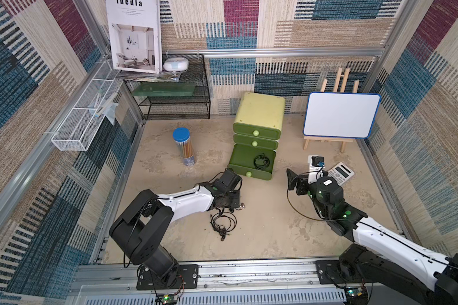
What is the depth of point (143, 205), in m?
0.476
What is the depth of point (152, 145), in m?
1.133
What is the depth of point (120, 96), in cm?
107.4
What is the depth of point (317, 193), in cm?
64.0
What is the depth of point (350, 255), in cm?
66.7
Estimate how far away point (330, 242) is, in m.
0.818
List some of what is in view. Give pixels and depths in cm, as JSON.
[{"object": "black earphones large loop", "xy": [255, 159], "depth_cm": 103.5}, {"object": "black earphones round coil", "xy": [261, 161], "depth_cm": 103.3}, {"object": "green three-drawer cabinet", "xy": [257, 125], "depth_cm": 89.5}, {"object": "blue-lid pencil canister", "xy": [181, 135], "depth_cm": 88.7}, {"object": "black wire shelf rack", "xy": [187, 98], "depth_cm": 116.8}, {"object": "white calculator", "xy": [342, 174], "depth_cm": 98.2}]
